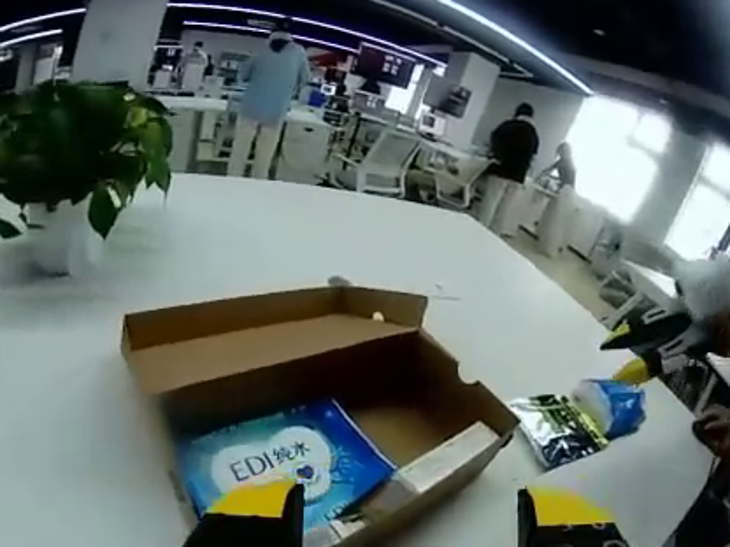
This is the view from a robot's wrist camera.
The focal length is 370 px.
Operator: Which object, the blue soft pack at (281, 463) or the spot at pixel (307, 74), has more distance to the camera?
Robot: spot at pixel (307, 74)
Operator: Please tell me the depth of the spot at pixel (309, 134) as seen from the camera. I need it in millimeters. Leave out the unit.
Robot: 2908
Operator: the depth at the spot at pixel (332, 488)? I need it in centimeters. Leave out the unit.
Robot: 27.0
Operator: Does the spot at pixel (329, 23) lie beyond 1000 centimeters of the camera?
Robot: no
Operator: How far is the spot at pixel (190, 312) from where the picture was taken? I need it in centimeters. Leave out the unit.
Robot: 38.8
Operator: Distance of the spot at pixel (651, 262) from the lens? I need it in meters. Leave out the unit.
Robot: 3.112
